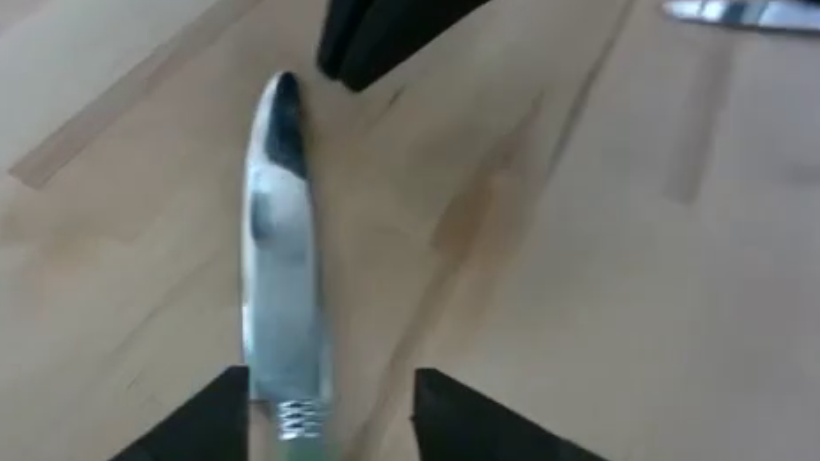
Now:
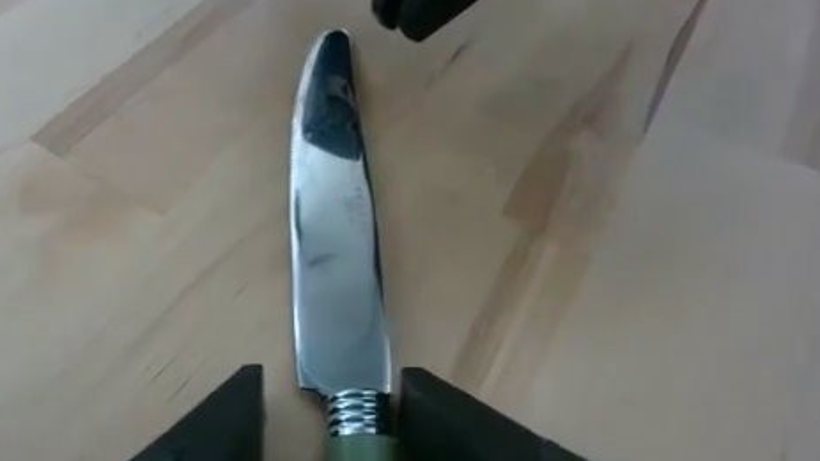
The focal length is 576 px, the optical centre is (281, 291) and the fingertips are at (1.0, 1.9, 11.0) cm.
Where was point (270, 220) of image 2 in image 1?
[226, 248]
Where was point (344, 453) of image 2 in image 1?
[288, 457]
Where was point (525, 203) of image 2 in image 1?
[448, 236]
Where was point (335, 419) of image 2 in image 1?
[279, 428]
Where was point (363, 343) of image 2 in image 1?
[306, 357]
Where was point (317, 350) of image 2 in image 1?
[269, 363]
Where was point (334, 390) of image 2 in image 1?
[280, 401]
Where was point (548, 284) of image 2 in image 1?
[463, 307]
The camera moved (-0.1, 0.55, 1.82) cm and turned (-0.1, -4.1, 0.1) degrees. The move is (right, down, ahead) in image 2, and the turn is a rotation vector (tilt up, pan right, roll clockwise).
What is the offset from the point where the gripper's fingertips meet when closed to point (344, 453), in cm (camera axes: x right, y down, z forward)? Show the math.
In image 1: (288, 457)
Lens distortion: small
With the camera's turn undone = (288, 457) rotated by (0.1, 4.1, -0.1) degrees = (330, 456)
Parallax in x = 330 − 344 = -14 px
Pixels from centre = 330 − 281 = 49 px
Depth = (focal length × move right − pixels from centre × move ahead) / parallax = (576 × (-0.1) − 49 × 1.82) / (-14) = (-57.6 − 89.18) / (-14) = -146.78 / (-14) = 10.5 cm
Right of the camera = (x − centre x) × depth / focal length = (344 − 281) × 10.5 / 576 = 1.1 cm
Down from the camera = (y − centre y) × depth / focal length = (453 − 291) × 10.5 / 576 = 3.0 cm
From the fingertips = (right, down, depth) − fingertips = (1.1, 3.0, 10.5) − (1.0, 1.9, 11.0) = (0.1, 1.1, -0.5) cm
Would closing now pinch that exact spot? yes
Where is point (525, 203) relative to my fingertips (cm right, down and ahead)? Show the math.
In image 1: (448, 236)
Lens distortion: small
With the camera's turn undone = (448, 236) rotated by (0.1, 4.1, -0.1) degrees = (494, 233)
Parallax in x = 494 − 525 = -31 px
Pixels from centre = 494 − 281 = 213 px
Depth = (focal length × move right − pixels from centre × move ahead) / parallax = (576 × (-0.1) − 213 × 1.82) / (-31) = (-57.6 − 387.66) / (-31) = -445.26 / (-31) = 14.4 cm
Right of the camera = (x − centre x) × depth / focal length = (525 − 281) × 14.4 / 576 = 6.1 cm
Down from the camera = (y − centre y) × depth / focal length = (203 − 291) × 14.4 / 576 = -2.2 cm
From the fingertips = (right, down, depth) − fingertips = (6.1, -2.2, 14.4) − (1.0, 1.9, 11.0) = (5.1, -4.1, 3.4) cm
Would closing now pinch that exact spot? no
